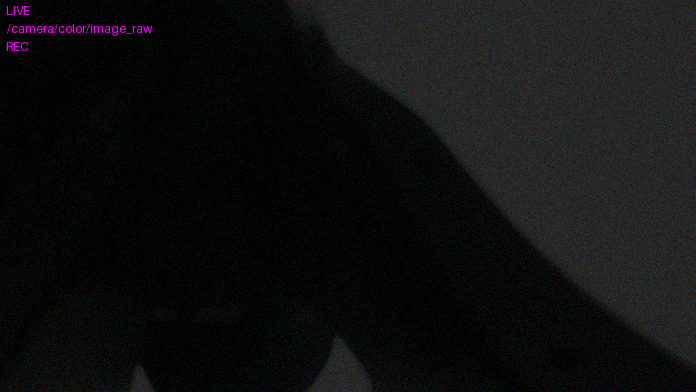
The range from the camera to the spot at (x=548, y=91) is 33.2 centimeters.
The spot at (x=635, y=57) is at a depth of 35.8 centimeters.
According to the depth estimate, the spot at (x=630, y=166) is 35.4 centimeters from the camera.
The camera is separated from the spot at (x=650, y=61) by 36.3 centimeters.
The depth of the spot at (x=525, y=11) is 32.6 centimeters.
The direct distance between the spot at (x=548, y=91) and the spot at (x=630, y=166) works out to 5.5 centimeters.
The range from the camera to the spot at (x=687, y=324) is 37.0 centimeters.
